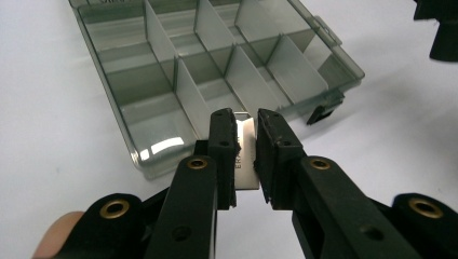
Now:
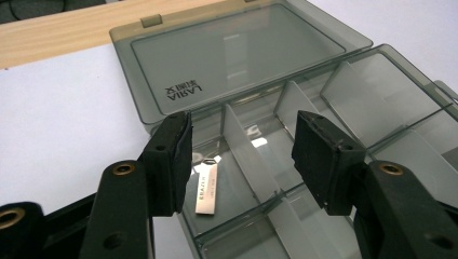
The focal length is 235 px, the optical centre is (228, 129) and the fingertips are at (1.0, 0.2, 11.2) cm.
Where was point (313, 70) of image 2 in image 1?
out of view
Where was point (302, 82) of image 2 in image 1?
[217, 6]
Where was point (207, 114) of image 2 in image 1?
[131, 14]
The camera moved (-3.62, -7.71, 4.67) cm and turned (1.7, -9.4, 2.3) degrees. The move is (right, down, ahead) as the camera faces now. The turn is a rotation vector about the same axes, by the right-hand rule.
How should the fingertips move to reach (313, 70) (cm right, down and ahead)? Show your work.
In image 1: out of view, so can't triangulate
Depth ~ 16.7 cm
Right of the camera = (x - centre x) * depth / focal length = (313 - 228) * 16.7 / 235 = 6.0 cm
Down from the camera = (y - centre y) * depth / focal length = (70 - 129) * 16.7 / 235 = -4.2 cm
Offset = (right, down, depth) - fingertips = (6.0, -4.2, 16.7) - (1.0, 0.2, 11.2) = (5.0, -4.4, 5.5) cm
Would the fingertips close on that exact spot? no
